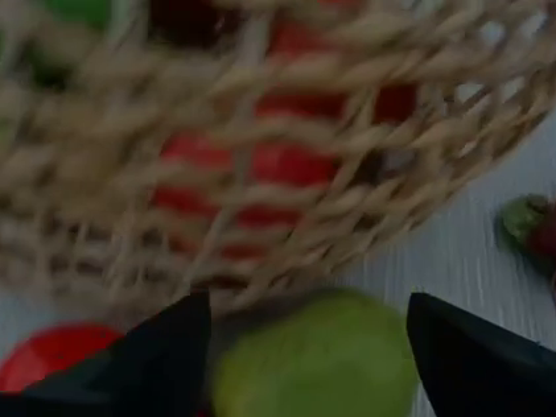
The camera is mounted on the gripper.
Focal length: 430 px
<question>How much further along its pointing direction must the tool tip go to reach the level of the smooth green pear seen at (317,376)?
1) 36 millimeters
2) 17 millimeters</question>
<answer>2) 17 millimeters</answer>
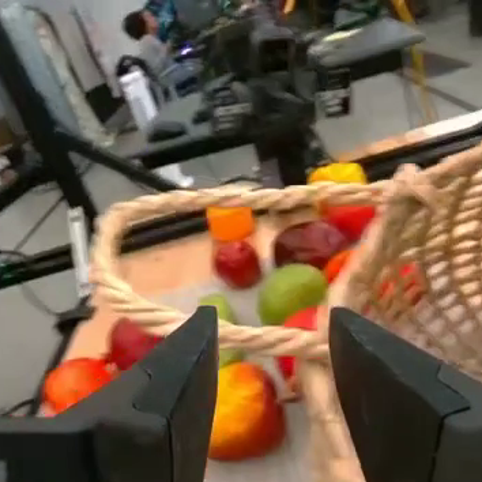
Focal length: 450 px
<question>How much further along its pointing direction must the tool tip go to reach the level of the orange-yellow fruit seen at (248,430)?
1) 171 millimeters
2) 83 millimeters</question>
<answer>1) 171 millimeters</answer>
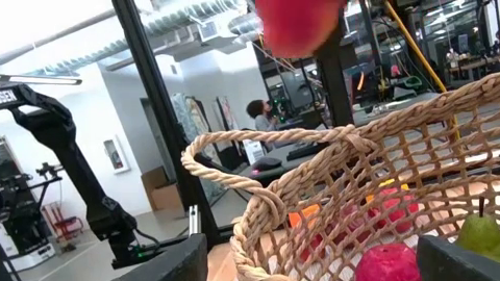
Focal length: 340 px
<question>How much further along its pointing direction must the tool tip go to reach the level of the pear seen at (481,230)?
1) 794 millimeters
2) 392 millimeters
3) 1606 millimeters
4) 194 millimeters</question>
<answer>4) 194 millimeters</answer>
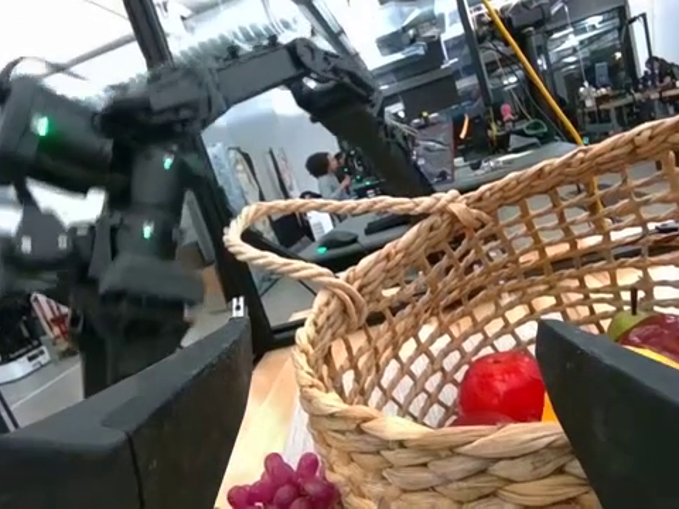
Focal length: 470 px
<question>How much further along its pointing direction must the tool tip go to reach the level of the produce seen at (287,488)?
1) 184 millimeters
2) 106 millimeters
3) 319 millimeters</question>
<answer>1) 184 millimeters</answer>
